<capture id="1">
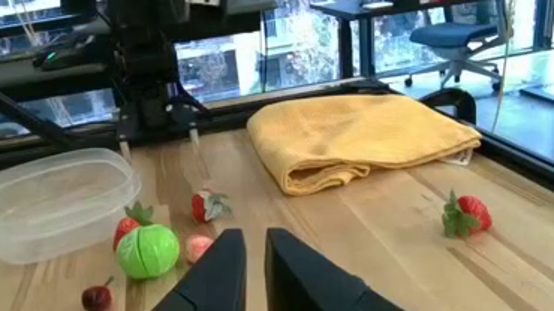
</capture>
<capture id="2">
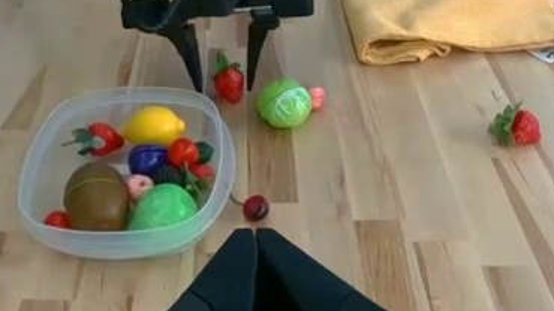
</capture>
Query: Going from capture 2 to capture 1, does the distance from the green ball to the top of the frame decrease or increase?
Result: increase
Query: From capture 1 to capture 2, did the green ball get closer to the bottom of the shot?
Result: no
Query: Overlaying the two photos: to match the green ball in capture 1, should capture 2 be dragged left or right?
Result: left
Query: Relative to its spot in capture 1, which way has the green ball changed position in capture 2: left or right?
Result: right
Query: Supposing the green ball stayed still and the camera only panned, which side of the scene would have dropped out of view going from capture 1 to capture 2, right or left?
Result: right
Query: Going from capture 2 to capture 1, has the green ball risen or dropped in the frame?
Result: dropped
